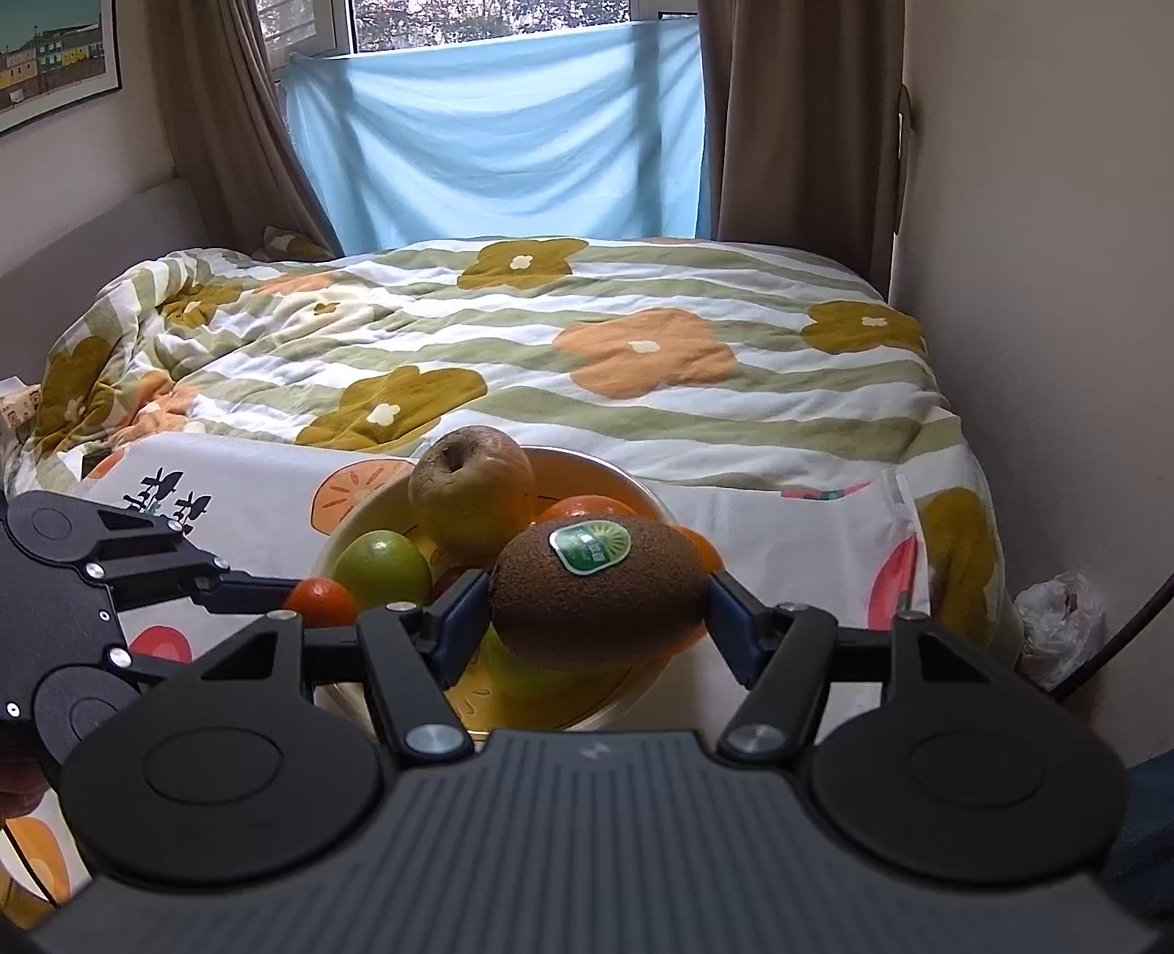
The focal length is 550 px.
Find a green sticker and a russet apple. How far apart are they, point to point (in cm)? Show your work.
Green sticker: pixel (588, 548), depth ~ 12.7 cm
Russet apple: pixel (470, 488), depth ~ 27.2 cm
Offset in the image plane ~ 6.1 cm
Depth offset = 27.2 - 12.7 = 14.5 cm
Straight-line distance = sqrt(offset in the image plane**2 + depth offset**2) = sqrt(6.1**2 + 14.5**2) = 15.7 cm
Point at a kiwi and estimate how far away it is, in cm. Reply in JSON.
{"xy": [617, 604], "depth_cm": 12.1}
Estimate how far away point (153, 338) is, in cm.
93.3
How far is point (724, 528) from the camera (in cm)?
32.6
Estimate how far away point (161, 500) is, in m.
0.368
